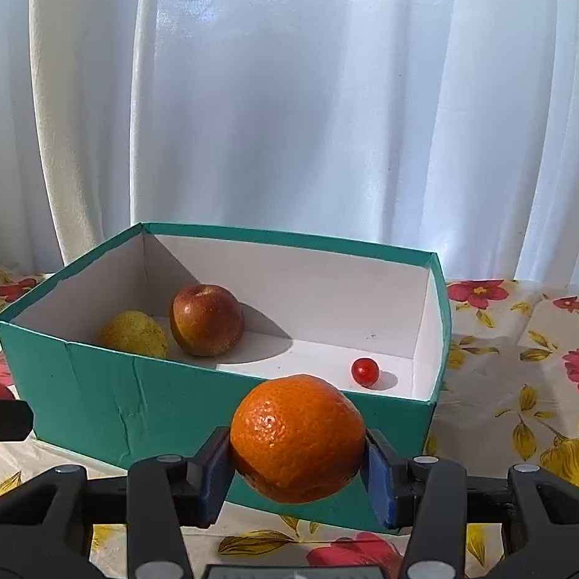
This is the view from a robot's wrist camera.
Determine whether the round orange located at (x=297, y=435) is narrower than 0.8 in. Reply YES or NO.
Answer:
NO
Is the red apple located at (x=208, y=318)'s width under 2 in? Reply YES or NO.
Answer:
NO
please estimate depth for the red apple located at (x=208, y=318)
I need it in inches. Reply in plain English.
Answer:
About 15.8 in from the camera.
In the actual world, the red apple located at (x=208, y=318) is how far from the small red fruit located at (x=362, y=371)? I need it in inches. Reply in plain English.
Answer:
Around 5.6 in, point to point.
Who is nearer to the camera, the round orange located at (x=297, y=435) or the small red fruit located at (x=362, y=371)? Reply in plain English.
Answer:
That would be the round orange.
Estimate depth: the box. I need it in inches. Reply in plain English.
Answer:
Depth: 16.8 in.
